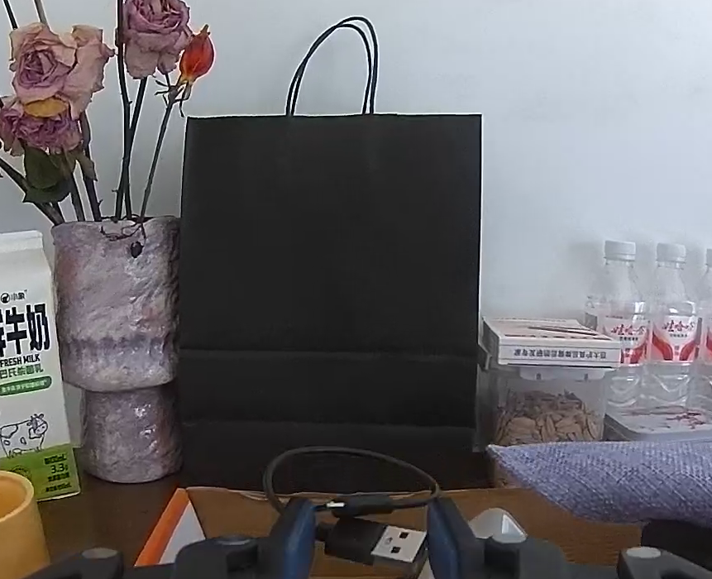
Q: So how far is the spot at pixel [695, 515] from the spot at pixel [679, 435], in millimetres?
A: 404 mm
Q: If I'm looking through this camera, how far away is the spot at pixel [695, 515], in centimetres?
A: 14.3 cm
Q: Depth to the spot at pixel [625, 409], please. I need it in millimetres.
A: 557 mm
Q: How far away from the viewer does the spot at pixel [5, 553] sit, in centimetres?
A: 28.9 cm
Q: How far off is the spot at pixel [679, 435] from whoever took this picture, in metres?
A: 0.490 m
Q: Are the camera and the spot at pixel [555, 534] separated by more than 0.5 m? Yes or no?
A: No
